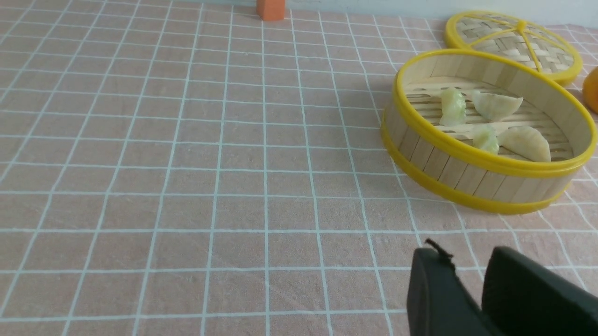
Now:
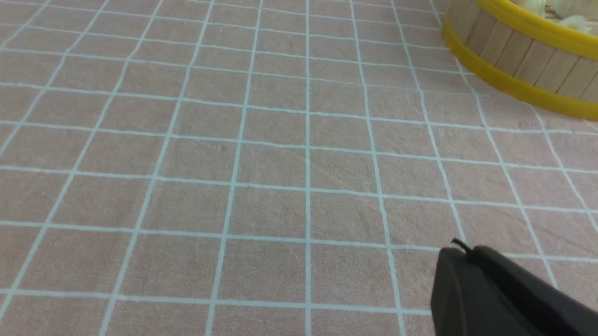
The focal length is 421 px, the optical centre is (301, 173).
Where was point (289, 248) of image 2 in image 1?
out of view
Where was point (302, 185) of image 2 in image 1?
[263, 309]
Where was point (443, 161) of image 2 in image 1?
[379, 270]
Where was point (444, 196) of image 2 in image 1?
[380, 306]
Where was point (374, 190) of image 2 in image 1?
[323, 307]
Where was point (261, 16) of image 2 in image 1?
[224, 129]
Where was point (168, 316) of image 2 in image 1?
out of view
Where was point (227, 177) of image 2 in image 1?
[199, 308]
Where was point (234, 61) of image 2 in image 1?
[201, 182]
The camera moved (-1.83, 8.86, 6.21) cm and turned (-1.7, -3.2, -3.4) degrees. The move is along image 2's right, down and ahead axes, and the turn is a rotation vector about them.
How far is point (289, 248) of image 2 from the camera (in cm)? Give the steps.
Match in image 1: out of view, so can't triangulate
Depth ≈ 24.2 cm
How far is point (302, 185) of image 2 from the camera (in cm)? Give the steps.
Match in image 1: (263, 309)
Lens distortion: small
With the camera's turn undone = (263, 309) rotated by (1.7, 3.2, 3.4) degrees = (279, 293)
Parallax in y = 293 - 185 = 108 px
Pixels from centre = 293 - 173 = 120 px
Depth = (focal length · move down - pixels from centre · move ahead) / parallax = (421 · 8.86 - 120 · 6.21) / 108 = (3730.06 - 745.2) / 108 = 2984.86 / 108 = 27.6 cm
